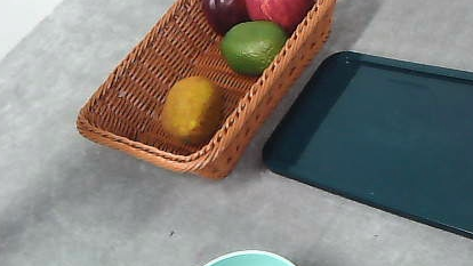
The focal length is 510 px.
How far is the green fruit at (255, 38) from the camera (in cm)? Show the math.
Real span ≈ 6.2 cm
Endpoints: (232, 67), (270, 22)
Apparent span = sqrt((270 - 232)^2 + (67 - 22)^2) = 59 px
Depth = focal length * real span / apparent span = 510 * 6.2 / 59 = 53.6 cm
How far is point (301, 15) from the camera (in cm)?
54.7
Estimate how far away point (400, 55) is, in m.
0.534
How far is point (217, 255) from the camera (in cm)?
46.9
